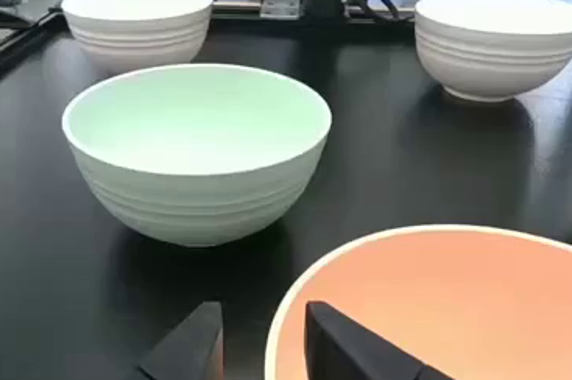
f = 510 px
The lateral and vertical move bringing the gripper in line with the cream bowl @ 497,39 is 21.7 centimeters to the right and 7.0 centimeters up.
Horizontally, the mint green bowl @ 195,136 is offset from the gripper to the left.
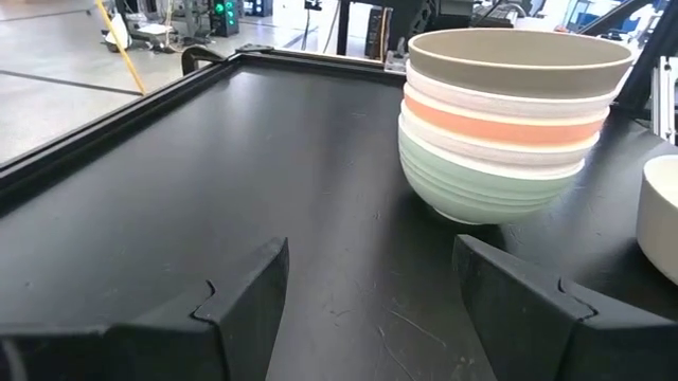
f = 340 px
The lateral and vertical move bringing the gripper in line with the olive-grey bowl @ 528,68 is 9.2 centimeters to the right and 5.6 centimeters up.
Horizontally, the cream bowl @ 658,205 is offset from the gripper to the right.
